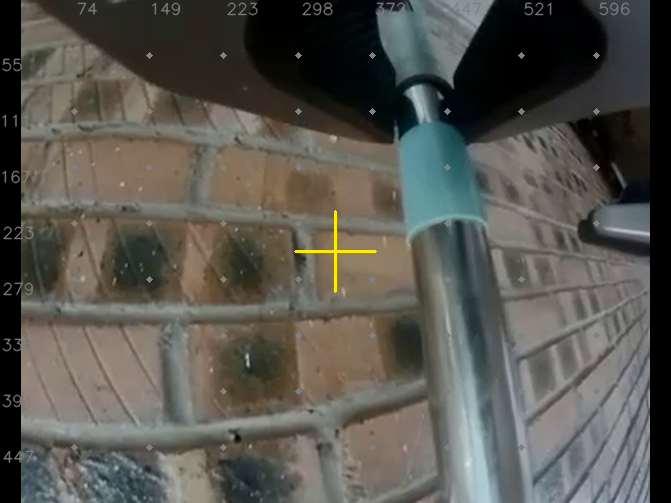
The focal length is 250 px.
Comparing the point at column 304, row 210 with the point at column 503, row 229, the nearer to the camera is the point at column 304, row 210.
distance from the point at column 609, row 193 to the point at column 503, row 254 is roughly 128.5 centimetres
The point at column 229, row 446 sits 11.0 centimetres from the camera.
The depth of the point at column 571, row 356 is 20.6 centimetres.
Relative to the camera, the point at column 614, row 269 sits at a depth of 39.4 centimetres.
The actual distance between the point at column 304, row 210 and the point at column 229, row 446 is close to 14.5 centimetres.
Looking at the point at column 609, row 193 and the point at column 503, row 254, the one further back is the point at column 609, row 193.
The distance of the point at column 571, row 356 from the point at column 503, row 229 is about 19.3 centimetres.
